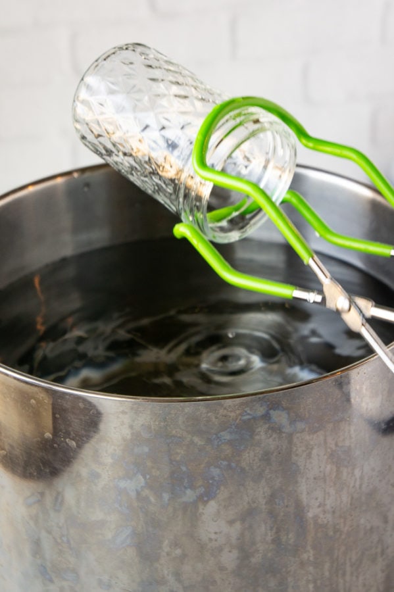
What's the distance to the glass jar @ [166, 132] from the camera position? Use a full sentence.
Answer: Looking through the camera, the glass jar @ [166, 132] is about 666 millimetres away.
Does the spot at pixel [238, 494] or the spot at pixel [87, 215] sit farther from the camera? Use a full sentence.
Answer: Comparing the spot at pixel [87, 215] and the spot at pixel [238, 494], the more distant object is the spot at pixel [87, 215].
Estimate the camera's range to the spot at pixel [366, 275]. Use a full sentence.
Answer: The estimated depth of the spot at pixel [366, 275] from the camera is 761 millimetres.
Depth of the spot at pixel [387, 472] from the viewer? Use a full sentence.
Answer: Relative to the camera, the spot at pixel [387, 472] sits at a depth of 594 millimetres.
